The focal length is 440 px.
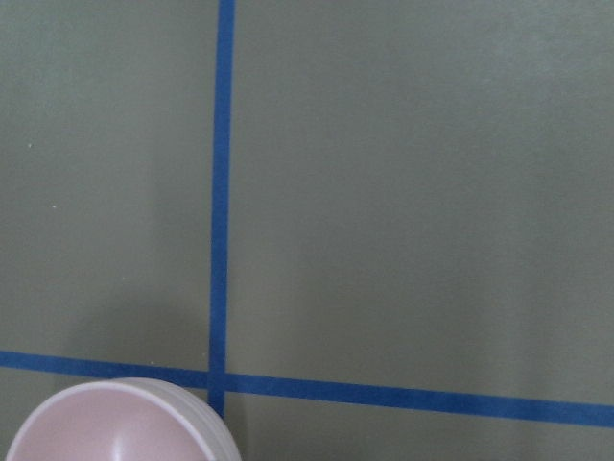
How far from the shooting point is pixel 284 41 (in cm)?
24.2

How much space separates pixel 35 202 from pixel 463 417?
0.273 metres

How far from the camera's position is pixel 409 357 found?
0.721ft

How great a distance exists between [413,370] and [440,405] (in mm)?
21

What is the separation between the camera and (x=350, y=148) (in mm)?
231

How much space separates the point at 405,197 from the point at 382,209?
13 mm

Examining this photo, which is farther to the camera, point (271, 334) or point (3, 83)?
point (3, 83)

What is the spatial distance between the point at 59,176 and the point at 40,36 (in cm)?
9.1

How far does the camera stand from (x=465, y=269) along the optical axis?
216 millimetres

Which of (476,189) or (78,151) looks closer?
(476,189)

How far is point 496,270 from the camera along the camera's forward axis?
0.213 m

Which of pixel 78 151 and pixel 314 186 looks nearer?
pixel 314 186

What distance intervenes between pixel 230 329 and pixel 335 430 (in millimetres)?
75

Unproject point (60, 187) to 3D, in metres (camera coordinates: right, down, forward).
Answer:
(-0.150, -0.025, 0.269)

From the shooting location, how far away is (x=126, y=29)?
264mm

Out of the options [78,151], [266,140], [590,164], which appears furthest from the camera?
[78,151]

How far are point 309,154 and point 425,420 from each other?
0.480 ft

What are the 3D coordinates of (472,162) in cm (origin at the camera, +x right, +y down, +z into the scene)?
(8.1, -3.2, 21.7)

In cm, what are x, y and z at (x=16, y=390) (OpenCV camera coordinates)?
(-17.8, 9.9, 27.0)

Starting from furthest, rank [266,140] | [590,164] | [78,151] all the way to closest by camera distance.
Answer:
1. [78,151]
2. [266,140]
3. [590,164]

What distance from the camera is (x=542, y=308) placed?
207 millimetres

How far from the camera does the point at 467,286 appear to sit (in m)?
0.215

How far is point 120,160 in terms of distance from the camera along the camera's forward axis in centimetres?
26.1
